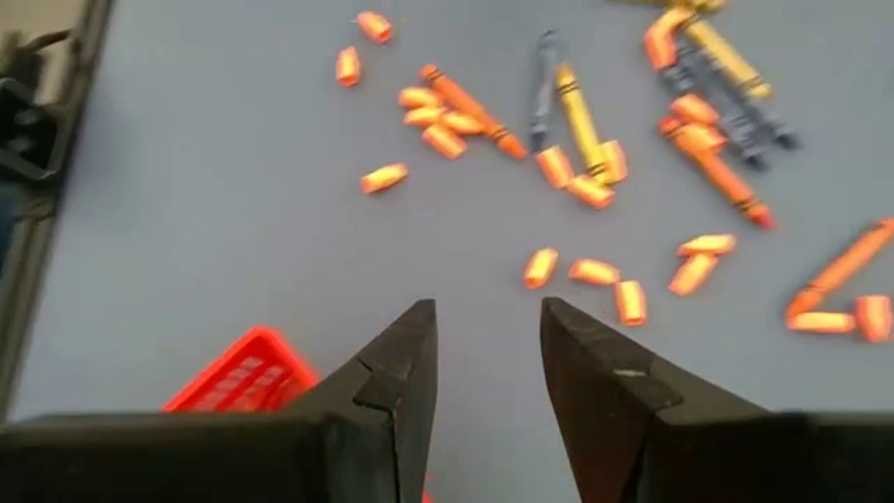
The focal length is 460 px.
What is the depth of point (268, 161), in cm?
28.8
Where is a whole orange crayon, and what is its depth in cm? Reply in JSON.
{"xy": [444, 85], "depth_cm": 29.7}
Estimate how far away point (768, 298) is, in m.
0.259
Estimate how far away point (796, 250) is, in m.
0.267
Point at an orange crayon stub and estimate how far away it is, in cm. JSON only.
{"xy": [541, 264], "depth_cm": 25.8}
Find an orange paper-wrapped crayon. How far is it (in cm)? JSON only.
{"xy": [349, 70], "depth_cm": 29.7}
